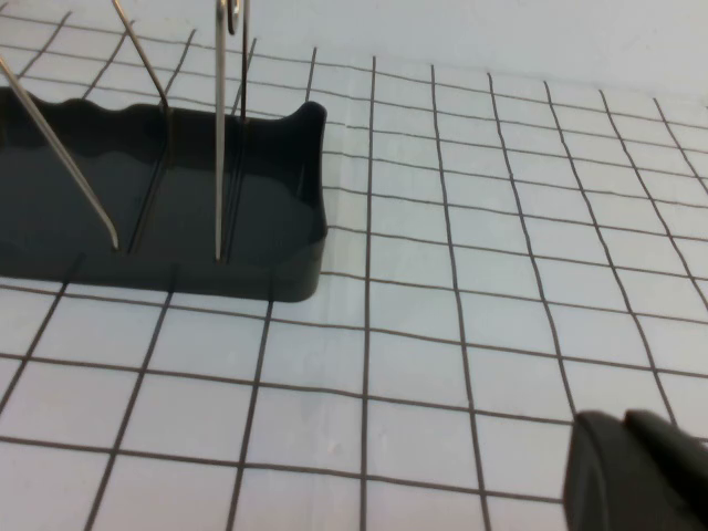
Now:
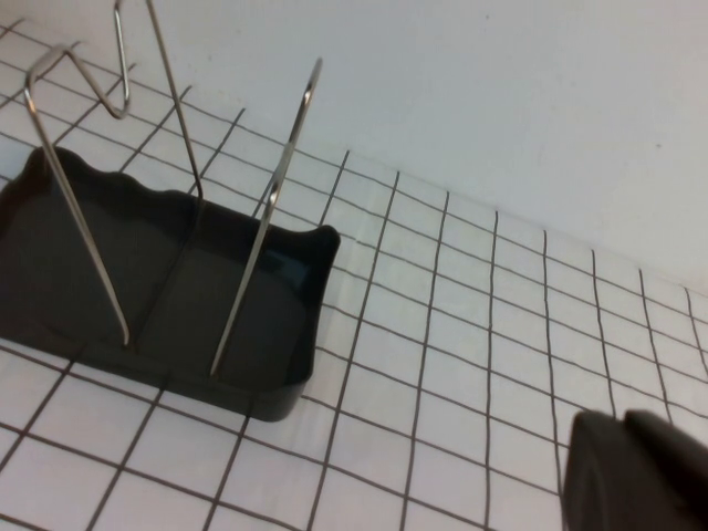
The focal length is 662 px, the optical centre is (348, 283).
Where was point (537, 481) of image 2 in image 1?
[602, 305]
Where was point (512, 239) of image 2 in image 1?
[512, 95]
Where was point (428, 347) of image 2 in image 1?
[449, 206]
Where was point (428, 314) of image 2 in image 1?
[441, 177]
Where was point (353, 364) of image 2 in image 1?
[372, 235]
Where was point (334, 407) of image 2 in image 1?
[363, 277]
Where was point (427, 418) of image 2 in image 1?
[466, 269]
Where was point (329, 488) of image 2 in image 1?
[376, 350]
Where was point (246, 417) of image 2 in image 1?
[269, 302]
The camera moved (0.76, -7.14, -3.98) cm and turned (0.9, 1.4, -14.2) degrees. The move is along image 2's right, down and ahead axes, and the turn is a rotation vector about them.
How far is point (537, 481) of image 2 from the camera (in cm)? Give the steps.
In image 1: (602, 305)
Lens distortion: small
With the camera's turn undone = (602, 305) rotated by (-0.9, -1.4, 14.2) degrees = (570, 374)
Parallax in y = 374 - 481 = -107 px
Pixels from centre = 374 - 283 = 91 px
Depth = (focal length * move down - pixels from centre * move ahead) / parallax = (662 * (-7.14) - 91 * (-3.98)) / (-107) = (-4726.68 - (-362.18)) / (-107) = -4364.5 / (-107) = 40.8 cm
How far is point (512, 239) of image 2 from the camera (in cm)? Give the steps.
In image 1: (512, 95)
Lens distortion: small
With the camera's turn undone = (512, 95) rotated by (-0.9, -1.4, 14.2) degrees = (534, 151)
Parallax in y = 151 - 239 = -88 px
Pixels from centre = 151 - 283 = -132 px
Depth = (focal length * move down - pixels from centre * move ahead) / parallax = (662 * (-7.14) - (-132) * (-3.98)) / (-88) = (-4726.68 - 525.36) / (-88) = -5252.04 / (-88) = 59.7 cm
